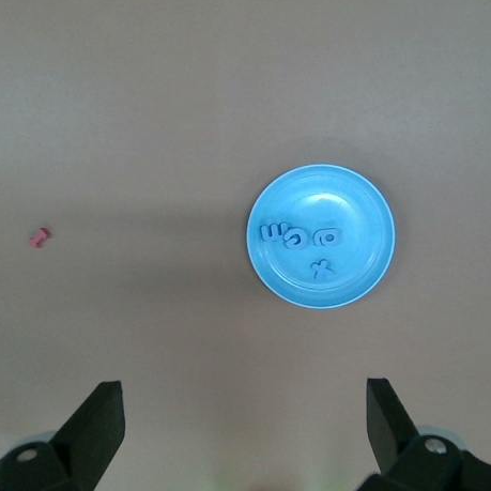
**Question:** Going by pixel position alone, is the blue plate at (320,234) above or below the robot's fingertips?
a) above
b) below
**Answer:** a

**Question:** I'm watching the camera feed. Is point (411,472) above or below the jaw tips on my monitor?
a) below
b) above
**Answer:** a

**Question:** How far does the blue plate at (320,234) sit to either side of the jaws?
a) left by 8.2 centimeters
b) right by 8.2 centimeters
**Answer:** b

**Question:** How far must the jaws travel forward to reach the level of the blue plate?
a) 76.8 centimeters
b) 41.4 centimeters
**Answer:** b

